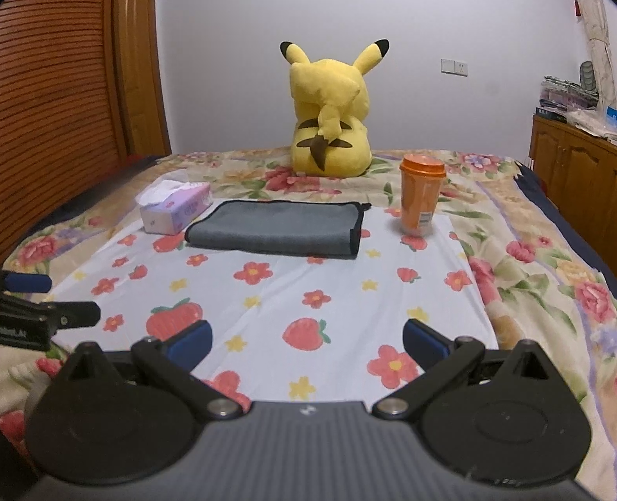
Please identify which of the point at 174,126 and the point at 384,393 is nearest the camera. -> The point at 384,393.
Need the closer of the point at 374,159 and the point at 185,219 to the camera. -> The point at 185,219.
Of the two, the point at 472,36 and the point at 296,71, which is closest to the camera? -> The point at 296,71.
